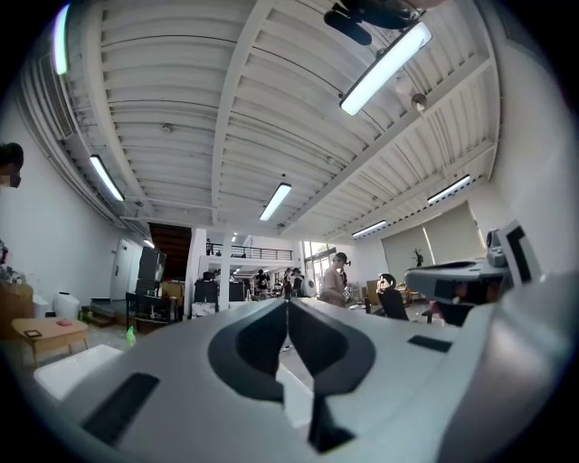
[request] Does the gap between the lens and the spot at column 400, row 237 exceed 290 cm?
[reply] Yep
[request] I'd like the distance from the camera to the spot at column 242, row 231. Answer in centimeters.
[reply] Approx. 368.2 cm
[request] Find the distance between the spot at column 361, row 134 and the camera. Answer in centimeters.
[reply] Approx. 147.2 cm
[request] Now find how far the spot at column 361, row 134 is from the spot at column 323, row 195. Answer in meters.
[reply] Approx. 1.229 m
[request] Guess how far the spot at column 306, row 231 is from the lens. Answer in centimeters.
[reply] Approx. 448.1 cm
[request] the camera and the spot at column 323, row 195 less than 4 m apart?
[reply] Yep
